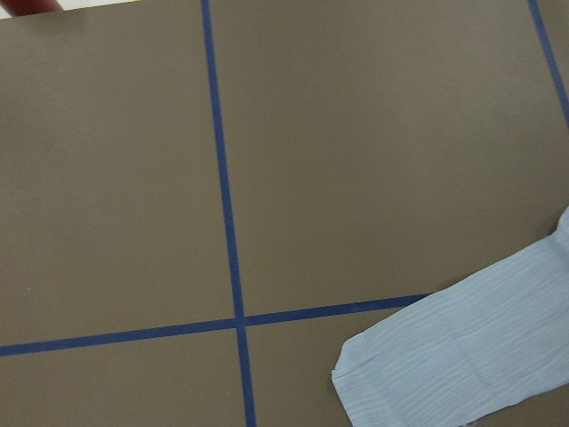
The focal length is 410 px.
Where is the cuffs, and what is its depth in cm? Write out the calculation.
Position in the image: (452, 366)
Opposite edges: (444, 290), (513, 404)
Apparent size = sqrt((513 - 444)^2 + (404 - 290)^2) = 133 px
Physical size: about 12.5 cm
Distance from the camera = focal length * physical size / apparent size = 410 * 12.5 / 133 = 38.5 cm
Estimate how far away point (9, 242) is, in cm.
44.0
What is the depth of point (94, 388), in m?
0.410
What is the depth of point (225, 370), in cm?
41.2
